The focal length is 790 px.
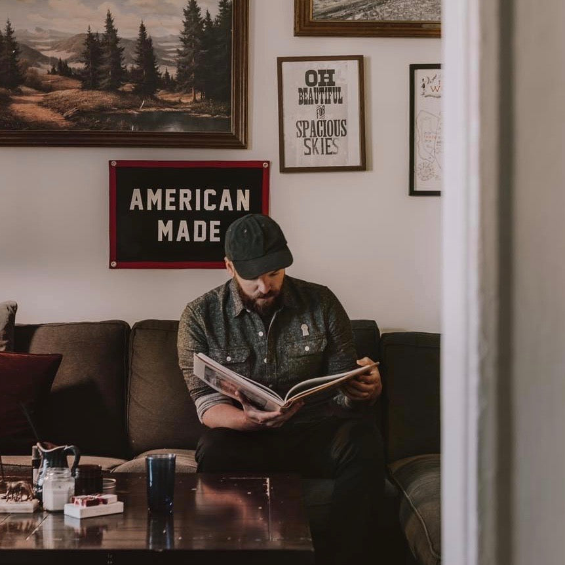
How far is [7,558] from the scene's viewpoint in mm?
1415

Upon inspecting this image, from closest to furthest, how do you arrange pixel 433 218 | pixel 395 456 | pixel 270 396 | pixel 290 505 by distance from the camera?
pixel 290 505 < pixel 270 396 < pixel 395 456 < pixel 433 218

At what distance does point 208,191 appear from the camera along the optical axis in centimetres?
312

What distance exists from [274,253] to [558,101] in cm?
211

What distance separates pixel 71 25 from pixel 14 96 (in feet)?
1.19

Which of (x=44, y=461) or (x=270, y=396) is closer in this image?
(x=44, y=461)

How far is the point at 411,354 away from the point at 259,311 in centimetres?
58

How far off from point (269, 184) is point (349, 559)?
153 cm

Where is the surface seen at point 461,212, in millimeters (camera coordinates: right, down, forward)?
(73, -29, 321)

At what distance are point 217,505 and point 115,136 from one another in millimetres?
1839

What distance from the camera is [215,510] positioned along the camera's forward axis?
1.69m

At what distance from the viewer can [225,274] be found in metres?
3.15

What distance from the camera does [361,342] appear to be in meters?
2.77

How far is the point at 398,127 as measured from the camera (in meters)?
3.12

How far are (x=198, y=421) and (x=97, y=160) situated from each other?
1155 millimetres

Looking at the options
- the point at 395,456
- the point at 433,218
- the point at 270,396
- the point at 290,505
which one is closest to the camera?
the point at 290,505

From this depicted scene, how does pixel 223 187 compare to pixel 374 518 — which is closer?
pixel 374 518

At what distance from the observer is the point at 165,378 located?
109 inches

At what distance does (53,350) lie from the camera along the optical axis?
281cm

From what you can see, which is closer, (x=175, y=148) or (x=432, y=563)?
(x=432, y=563)

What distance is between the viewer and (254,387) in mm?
2117

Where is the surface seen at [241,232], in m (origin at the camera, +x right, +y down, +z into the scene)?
(-0.13, -0.15, 2.44)

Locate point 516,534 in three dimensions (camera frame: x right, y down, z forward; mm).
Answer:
(92, 99, 307)
